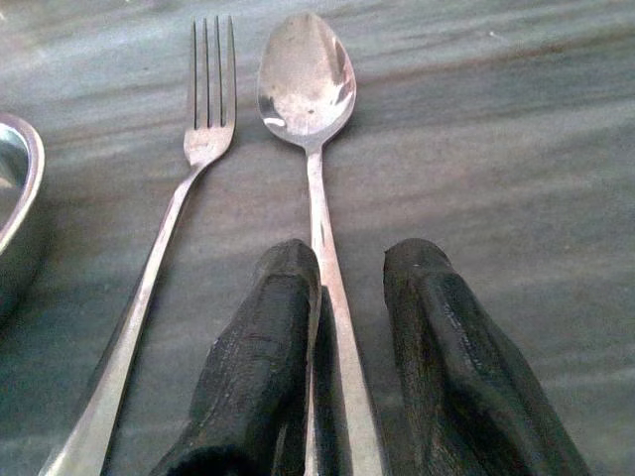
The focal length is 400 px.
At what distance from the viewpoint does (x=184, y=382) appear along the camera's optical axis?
0.328ft

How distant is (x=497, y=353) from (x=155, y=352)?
0.279 feet

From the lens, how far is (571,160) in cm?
12.2

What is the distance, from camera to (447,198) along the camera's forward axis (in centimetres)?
12.2

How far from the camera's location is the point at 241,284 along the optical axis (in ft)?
0.379

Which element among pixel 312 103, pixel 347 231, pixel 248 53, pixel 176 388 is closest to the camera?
pixel 176 388

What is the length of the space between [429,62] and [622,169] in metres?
0.081

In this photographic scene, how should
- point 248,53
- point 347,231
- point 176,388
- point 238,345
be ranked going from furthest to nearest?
point 248,53 → point 347,231 → point 176,388 → point 238,345

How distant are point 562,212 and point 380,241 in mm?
52

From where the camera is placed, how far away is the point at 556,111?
0.441 feet

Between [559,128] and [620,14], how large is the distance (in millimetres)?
69

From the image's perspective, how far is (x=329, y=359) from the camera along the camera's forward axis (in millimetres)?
94

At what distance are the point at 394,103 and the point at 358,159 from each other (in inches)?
1.22

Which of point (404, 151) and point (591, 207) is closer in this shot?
point (591, 207)

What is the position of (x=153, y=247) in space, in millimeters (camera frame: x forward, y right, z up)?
(126, -51, -5)

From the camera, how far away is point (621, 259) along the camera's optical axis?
4.00 inches

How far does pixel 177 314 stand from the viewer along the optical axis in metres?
0.113

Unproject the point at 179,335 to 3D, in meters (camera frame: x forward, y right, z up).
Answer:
(0.109, -0.037, -0.028)

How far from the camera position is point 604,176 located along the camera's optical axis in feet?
0.384

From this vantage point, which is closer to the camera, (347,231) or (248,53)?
(347,231)

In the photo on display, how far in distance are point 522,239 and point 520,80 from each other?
7.1 centimetres

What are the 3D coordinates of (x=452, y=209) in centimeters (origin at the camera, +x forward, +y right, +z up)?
(11.9, 4.1, 0.7)

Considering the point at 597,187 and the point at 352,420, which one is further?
the point at 597,187
